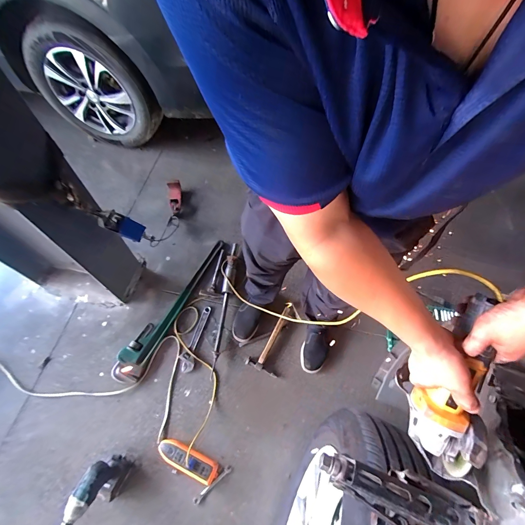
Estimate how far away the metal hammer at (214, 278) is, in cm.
135.0
